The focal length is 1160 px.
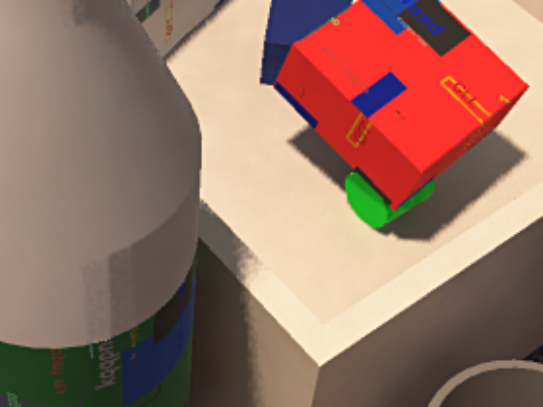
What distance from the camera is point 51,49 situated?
0.794ft

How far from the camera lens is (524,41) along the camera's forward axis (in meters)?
0.603

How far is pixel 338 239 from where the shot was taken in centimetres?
51.0

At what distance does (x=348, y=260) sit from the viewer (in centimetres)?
50.3

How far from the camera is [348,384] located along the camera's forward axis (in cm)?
35.8

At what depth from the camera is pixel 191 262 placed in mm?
311

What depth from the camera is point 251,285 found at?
1.139ft

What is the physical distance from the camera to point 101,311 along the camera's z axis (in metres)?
0.285
